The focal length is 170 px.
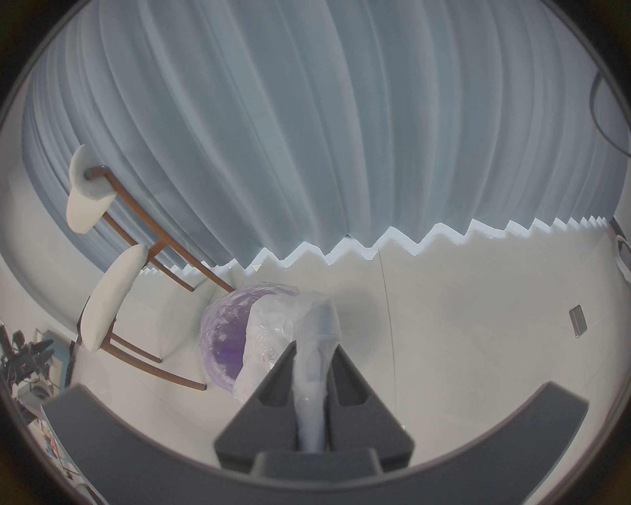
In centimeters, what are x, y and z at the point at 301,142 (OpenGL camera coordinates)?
(-3.4, 28.4, -39.2)

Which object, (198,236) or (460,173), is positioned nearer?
(460,173)

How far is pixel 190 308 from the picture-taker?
0.76 meters

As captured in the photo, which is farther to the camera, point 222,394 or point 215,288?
point 215,288

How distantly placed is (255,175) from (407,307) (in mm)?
640

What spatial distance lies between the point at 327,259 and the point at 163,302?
1.08 m

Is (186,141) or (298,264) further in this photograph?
(298,264)

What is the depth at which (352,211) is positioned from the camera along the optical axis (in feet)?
1.89

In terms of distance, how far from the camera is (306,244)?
2.603ft

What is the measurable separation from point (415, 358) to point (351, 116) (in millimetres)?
632

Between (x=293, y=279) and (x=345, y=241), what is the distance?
0.28 meters

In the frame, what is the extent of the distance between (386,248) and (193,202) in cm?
75.2

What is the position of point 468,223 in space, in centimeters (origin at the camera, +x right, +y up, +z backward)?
(58.0, 10.9, -50.4)

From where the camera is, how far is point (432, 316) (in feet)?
1.44

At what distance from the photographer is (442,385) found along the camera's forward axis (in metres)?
0.31

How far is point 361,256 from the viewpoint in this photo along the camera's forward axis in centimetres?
67.1

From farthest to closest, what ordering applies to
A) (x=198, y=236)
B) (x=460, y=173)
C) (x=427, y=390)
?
(x=198, y=236) > (x=460, y=173) > (x=427, y=390)

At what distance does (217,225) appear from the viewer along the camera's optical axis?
1.973 ft

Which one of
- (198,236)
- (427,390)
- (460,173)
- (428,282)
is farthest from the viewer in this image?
(198,236)

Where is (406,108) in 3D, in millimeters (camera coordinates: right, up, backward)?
(220, 347, -303)

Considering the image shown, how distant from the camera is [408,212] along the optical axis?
1.784 ft

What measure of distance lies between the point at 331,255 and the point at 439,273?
0.42 m

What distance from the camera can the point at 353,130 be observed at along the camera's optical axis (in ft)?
1.12
